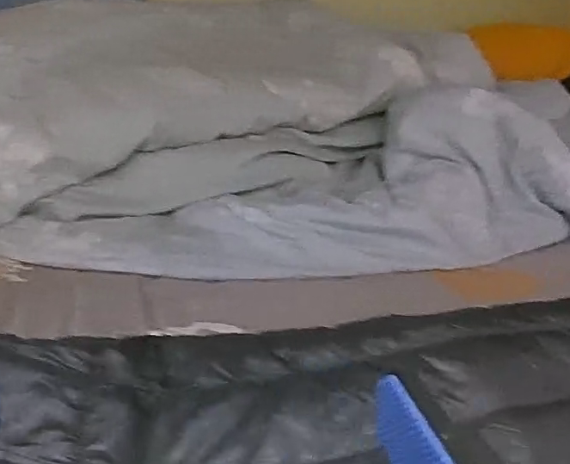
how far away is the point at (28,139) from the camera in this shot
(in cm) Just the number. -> 52.3
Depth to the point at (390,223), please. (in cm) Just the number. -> 55.1
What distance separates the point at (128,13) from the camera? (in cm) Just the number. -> 70.6
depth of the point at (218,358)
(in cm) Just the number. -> 22.8
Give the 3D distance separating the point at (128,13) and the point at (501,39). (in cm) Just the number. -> 76.8
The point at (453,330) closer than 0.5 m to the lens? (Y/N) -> Y.
